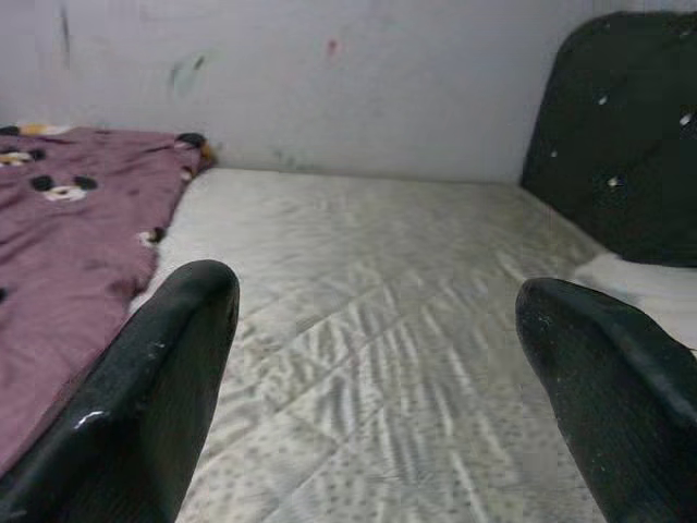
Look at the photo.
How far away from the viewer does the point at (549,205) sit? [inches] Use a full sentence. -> Relative to the camera, the point at (549,205) sits at a depth of 52.2 in.
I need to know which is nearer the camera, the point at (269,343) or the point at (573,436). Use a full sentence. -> Between the point at (269,343) and the point at (573,436), the lens is nearest to the point at (573,436).
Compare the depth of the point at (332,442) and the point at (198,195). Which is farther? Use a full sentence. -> In terms of distance to the camera, between the point at (332,442) and the point at (198,195) the larger belongs to the point at (198,195).
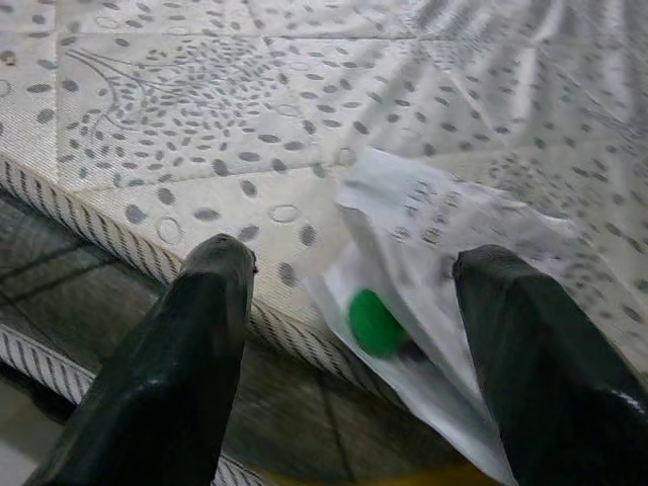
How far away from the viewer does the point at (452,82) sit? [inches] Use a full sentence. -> Relative to the camera, the point at (452,82) sits at a depth of 9.1 in.
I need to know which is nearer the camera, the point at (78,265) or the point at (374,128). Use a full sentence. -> Between the point at (78,265) and the point at (374,128), the lens is nearest to the point at (78,265).
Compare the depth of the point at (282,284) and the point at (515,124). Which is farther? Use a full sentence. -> In terms of distance to the camera, between the point at (282,284) and the point at (515,124) the larger belongs to the point at (515,124).
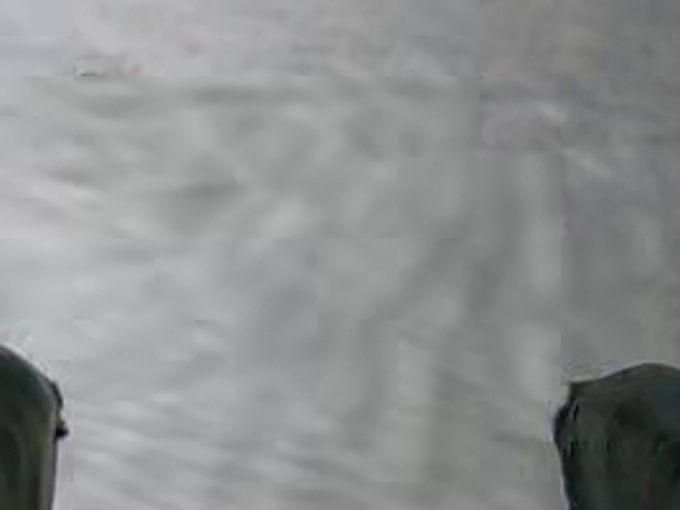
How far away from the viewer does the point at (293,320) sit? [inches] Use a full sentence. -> Relative to the camera, the point at (293,320) sits at a depth of 19.4 in.
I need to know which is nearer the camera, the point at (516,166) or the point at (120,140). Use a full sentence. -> Between the point at (516,166) and the point at (120,140), the lens is nearest to the point at (120,140).
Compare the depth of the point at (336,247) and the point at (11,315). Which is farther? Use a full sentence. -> In terms of distance to the camera, between the point at (336,247) and the point at (11,315) the larger belongs to the point at (336,247).
